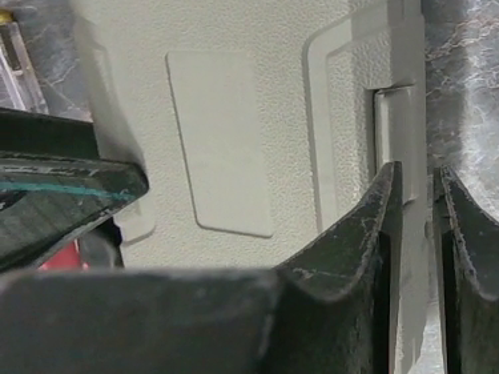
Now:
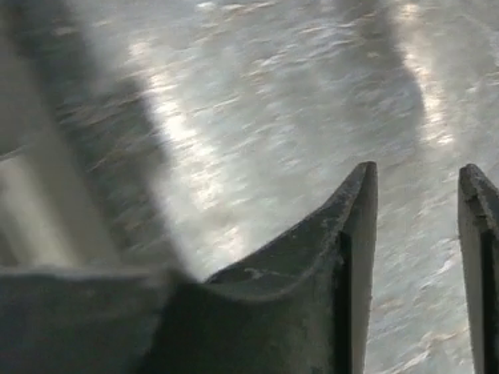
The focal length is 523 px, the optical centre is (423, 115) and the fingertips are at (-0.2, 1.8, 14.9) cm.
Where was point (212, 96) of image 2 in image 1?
out of view
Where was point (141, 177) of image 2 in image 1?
[453, 115]
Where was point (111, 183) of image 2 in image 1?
[430, 115]
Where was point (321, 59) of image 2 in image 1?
out of view
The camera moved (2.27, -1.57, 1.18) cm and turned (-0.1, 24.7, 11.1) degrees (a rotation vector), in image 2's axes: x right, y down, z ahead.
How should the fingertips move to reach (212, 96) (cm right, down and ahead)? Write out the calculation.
Match in image 1: out of view, so can't triangulate
Depth ≈ 17.1 cm
Right of the camera = (x - centre x) * depth / focal length = (212 - 423) * 17.1 / 523 = -6.9 cm
Down from the camera = (y - centre y) * depth / focal length = (96 - 115) * 17.1 / 523 = -0.6 cm
Offset = (right, down, depth) - fingertips = (-6.9, -0.6, 17.1) - (-0.2, 1.8, 14.9) = (-6.7, -2.4, 2.2) cm
Between the fingers? no
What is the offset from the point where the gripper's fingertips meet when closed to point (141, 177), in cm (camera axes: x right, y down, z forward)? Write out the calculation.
Match in image 1: (453, 115)
Lens distortion: small
Without the rotation = (453, 115) rotated by (0.1, -24.7, -11.1) degrees = (219, 131)
Disparity in x = 219 - 141 = 78 px
Pixels from centre = 219 - 423 = -204 px
Depth = (focal length * move right - pixels from centre * move ahead) / disparity = (523 * 2.27 - (-204) * 1.18) / 78 = (1187.21 - (-240.72)) / 78 = 1427.93 / 78 = 18.3 cm
Right of the camera = (x - centre x) * depth / focal length = (141 - 423) * 18.3 / 523 = -9.9 cm
Down from the camera = (y - centre y) * depth / focal length = (177 - 115) * 18.3 / 523 = 2.2 cm
Offset = (right, down, depth) - fingertips = (-9.9, 2.2, 18.3) - (-0.2, 1.8, 14.9) = (-9.7, 0.4, 3.4) cm
Between the fingers? no
